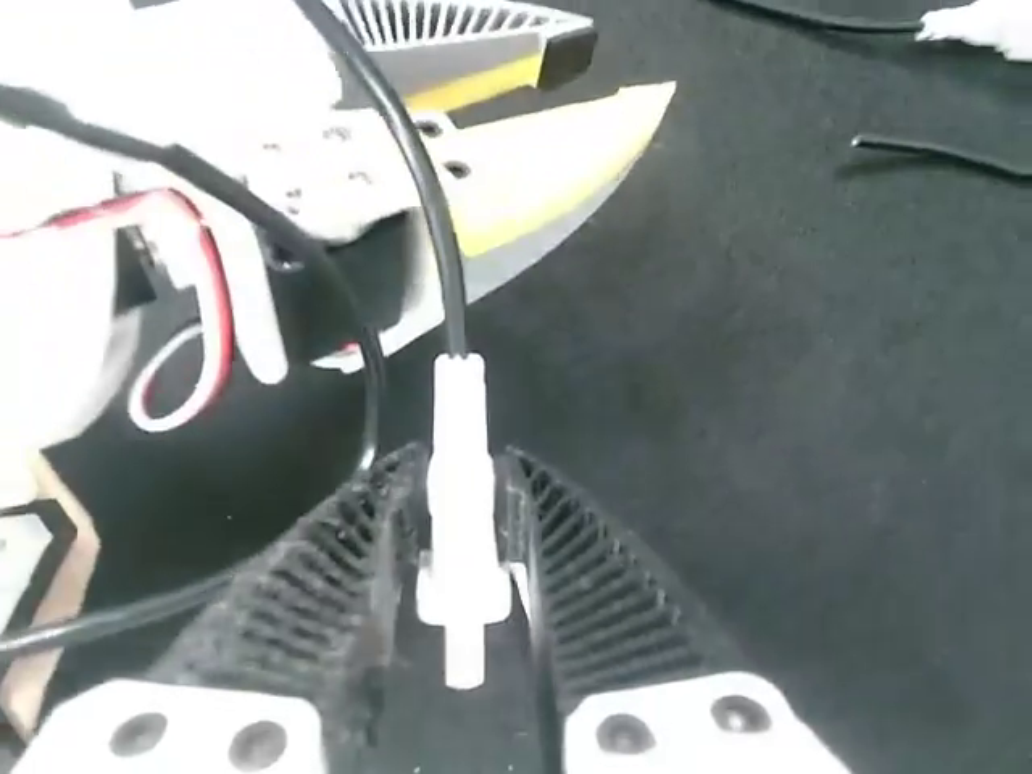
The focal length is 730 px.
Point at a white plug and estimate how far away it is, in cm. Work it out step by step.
Pixel: (463, 595)
Endpoints: (463, 358), (463, 689)
Size in pixels = 689 - 358 = 331 px
Actual size ≈ 5.5 cm
Depth = focal length · actual size / size in pixels = 730 · 5.5 / 331 = 12.1 cm
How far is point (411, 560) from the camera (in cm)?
11.8
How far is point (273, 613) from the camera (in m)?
0.09
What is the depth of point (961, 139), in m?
0.27
